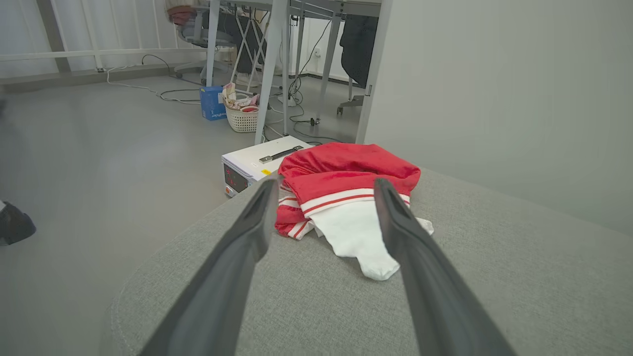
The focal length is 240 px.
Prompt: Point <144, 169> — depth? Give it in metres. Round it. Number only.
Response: 1.10

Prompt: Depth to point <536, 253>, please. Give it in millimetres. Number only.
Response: 295

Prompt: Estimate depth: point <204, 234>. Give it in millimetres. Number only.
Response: 302

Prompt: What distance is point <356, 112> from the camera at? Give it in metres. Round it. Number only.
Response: 2.10

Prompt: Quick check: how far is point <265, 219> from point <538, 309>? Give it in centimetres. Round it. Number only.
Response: 31

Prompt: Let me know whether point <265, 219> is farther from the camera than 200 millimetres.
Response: Nope

